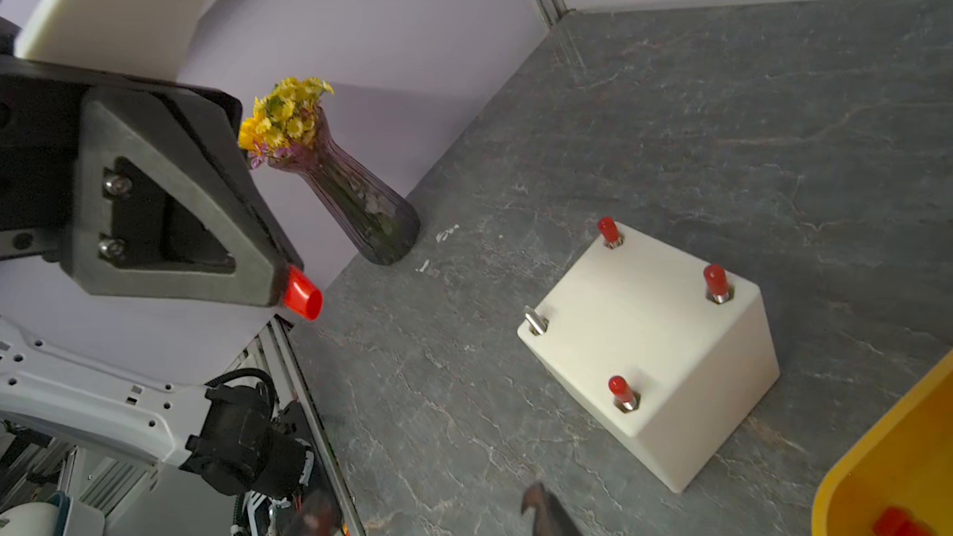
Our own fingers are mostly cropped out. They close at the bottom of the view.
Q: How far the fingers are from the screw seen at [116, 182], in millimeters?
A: 120 millimeters
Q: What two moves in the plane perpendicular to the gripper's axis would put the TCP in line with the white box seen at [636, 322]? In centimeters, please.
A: Right 13 centimeters; down 7 centimeters
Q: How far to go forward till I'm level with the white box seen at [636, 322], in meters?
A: 0.18 meters
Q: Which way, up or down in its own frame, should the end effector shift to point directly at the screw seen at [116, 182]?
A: Up
